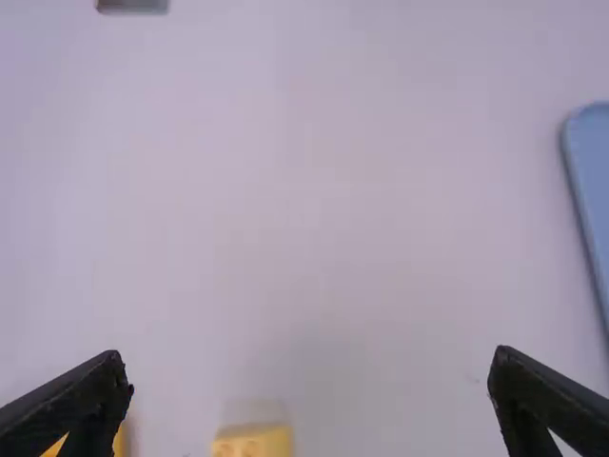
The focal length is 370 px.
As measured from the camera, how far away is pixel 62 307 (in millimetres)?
259

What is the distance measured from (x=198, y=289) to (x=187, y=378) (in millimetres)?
59

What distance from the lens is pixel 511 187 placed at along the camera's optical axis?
0.955 feet

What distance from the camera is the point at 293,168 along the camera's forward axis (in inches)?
11.50

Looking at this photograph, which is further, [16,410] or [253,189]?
[253,189]

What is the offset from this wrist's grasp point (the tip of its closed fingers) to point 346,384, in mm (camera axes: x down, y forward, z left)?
(66, 154, -27)

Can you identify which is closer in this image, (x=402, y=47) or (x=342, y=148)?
(x=342, y=148)

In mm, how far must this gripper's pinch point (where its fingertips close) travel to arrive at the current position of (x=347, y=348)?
168

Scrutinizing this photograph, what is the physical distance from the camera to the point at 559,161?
0.299 metres

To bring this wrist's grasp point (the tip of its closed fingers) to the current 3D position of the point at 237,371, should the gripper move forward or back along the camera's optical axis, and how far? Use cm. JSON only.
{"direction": "forward", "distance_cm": 15.5}

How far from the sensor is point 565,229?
28.2 centimetres

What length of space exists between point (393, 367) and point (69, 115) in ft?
1.041

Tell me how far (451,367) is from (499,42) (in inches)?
11.19

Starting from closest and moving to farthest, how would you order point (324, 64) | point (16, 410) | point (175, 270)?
point (16, 410) → point (175, 270) → point (324, 64)

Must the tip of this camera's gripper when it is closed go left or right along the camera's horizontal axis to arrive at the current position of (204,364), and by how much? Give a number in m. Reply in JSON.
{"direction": "left", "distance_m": 0.069}

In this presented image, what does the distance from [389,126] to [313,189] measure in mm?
85

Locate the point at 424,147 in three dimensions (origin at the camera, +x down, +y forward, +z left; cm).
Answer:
(-6.9, 30.0, -9.6)

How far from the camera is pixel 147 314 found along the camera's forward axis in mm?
259

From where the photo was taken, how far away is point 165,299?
0.859ft

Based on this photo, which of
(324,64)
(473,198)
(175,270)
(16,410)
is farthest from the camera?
(324,64)

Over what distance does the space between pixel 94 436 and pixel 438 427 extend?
22.4 centimetres

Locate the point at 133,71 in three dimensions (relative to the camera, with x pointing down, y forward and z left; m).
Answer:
(-0.137, 0.315, 0.146)

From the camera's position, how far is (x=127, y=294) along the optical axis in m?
0.262

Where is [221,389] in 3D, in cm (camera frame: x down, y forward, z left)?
(10.4, 24.6, 5.6)

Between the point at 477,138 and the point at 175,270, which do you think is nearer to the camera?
the point at 175,270

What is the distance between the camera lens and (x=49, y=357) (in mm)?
249

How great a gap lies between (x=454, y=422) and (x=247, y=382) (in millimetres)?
138
